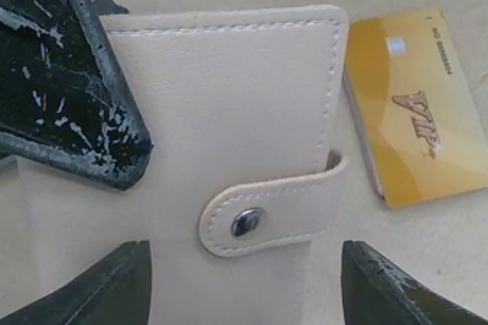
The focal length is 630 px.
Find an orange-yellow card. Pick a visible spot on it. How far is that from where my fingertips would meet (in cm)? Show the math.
Where the fingertips would meet: at (241, 261), depth ≈ 14.8 cm
Orange-yellow card: at (415, 111), depth ≈ 29.1 cm
Ahead = object depth − fingertip depth = 29.1 − 14.8 = 14.3 cm
Right of the fingertips ≈ 7.9 cm
Down from the fingertips ≈ -4.4 cm
Total distance = √(ahead² + right² + down²) = √(14.3² + 7.9² + (-4.4)²) = 16.9 cm
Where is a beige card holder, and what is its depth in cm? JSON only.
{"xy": [231, 72], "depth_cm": 14.0}
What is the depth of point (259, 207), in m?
0.151
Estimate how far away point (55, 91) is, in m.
0.122
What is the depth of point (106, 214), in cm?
14.0
